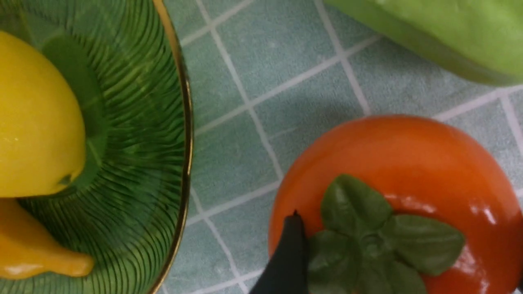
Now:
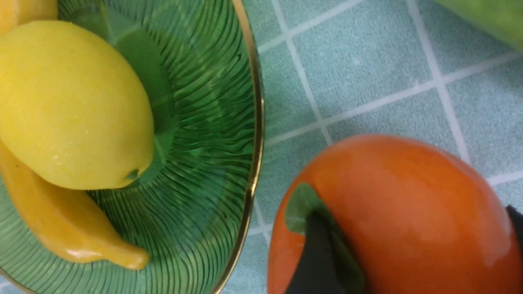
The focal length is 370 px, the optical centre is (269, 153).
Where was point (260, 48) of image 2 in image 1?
[183, 40]
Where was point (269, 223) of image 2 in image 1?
[208, 210]
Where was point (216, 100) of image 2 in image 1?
[147, 95]
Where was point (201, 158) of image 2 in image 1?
[137, 155]
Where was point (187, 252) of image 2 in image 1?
[133, 250]
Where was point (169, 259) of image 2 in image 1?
[115, 261]
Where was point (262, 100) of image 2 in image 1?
[187, 81]
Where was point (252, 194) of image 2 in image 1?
[188, 174]
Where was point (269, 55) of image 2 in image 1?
[194, 45]
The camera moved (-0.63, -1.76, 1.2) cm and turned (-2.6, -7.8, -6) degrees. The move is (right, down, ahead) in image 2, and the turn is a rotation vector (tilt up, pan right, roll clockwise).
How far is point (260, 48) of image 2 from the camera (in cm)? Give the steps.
Match in image 1: (183, 40)
Lens distortion: small
With the camera's turn undone = (183, 40) rotated by (2.6, 7.8, 6) degrees = (247, 18)
Parallax in y = 18 - 48 = -30 px
Pixels from centre = 18 - 153 = -135 px
Depth = (focal length * move down - pixels from centre * move ahead) / parallax = (370 * (-1.76) - (-135) * 1.2) / (-30) = (-651.2 - (-162)) / (-30) = -489.2 / (-30) = 16.3 cm
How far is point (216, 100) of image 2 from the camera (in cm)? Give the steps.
Match in image 1: (147, 95)
Lens distortion: small
With the camera's turn undone = (147, 95) rotated by (2.6, 7.8, 6) degrees = (207, 70)
Parallax in y = 70 - 100 = -30 px
Pixels from centre = 70 - 153 = -83 px
Depth = (focal length * move down - pixels from centre * move ahead) / parallax = (370 * (-1.76) - (-83) * 1.2) / (-30) = (-651.2 - (-99.6)) / (-30) = -551.6 / (-30) = 18.4 cm
